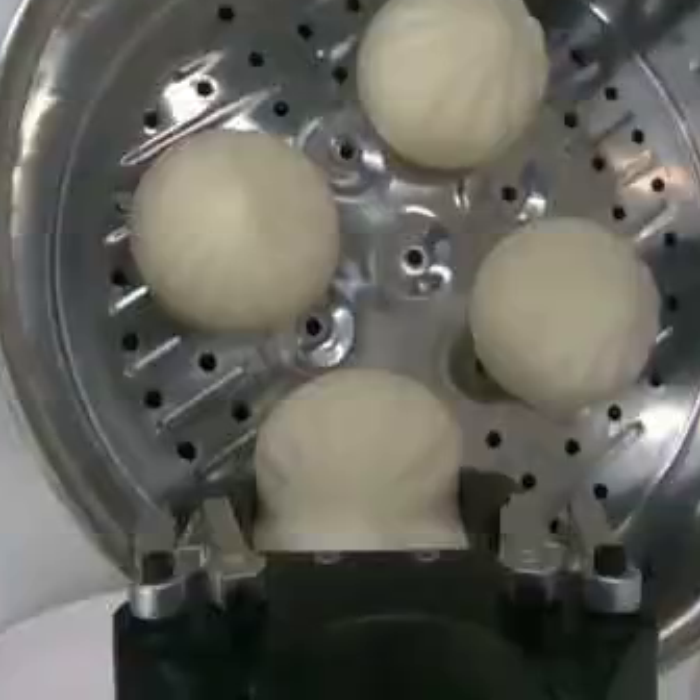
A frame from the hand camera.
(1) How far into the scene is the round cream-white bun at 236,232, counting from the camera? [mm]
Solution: Roughly 223 mm
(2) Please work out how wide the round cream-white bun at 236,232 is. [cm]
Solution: Roughly 7.1 cm
